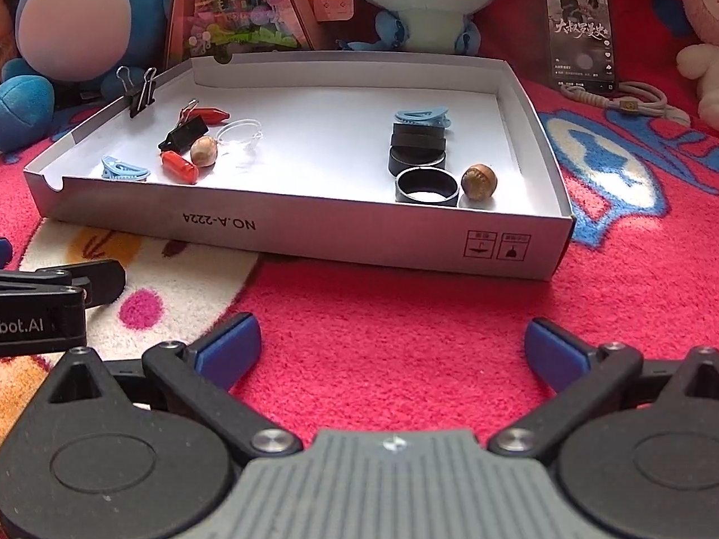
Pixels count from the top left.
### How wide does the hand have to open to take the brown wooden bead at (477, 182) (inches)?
approx. 0.8 in

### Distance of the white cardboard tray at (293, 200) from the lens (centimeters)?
approx. 16.6 cm

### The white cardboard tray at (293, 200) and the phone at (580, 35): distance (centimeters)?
approx. 37.5 cm

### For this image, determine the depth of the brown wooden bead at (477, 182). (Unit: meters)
approx. 0.217 m

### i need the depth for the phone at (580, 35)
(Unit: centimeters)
approx. 38.5 cm

